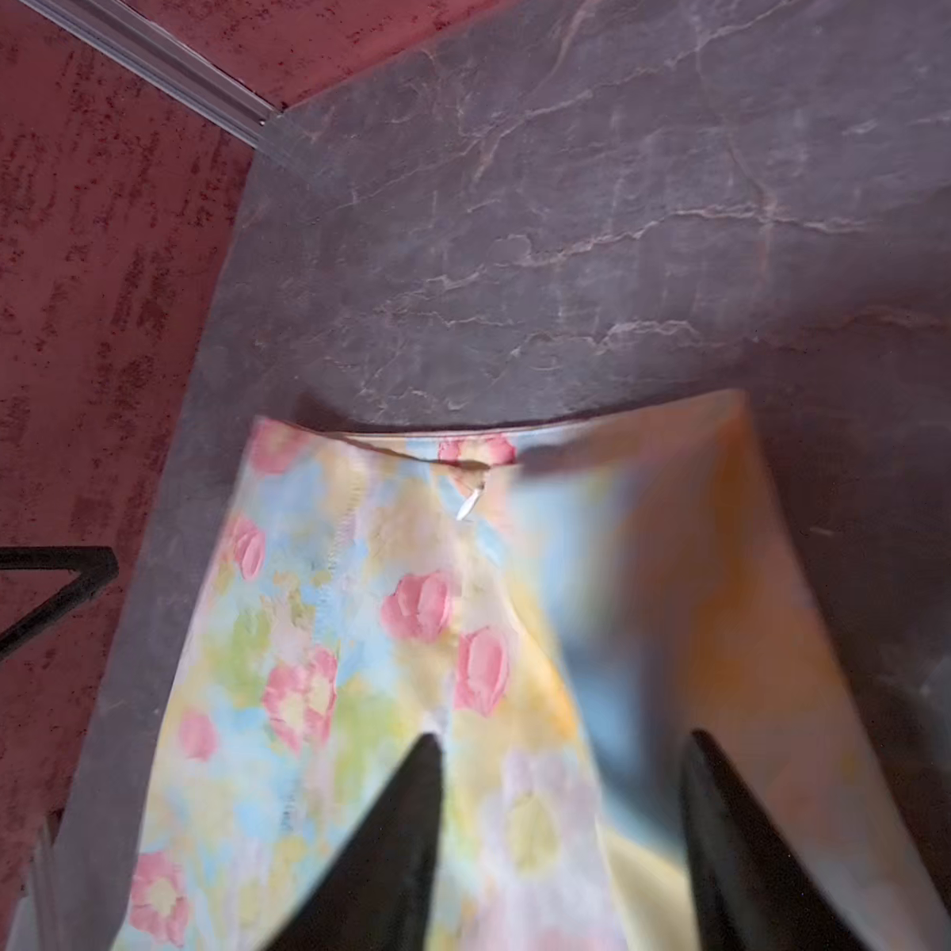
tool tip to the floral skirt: 0.153 m
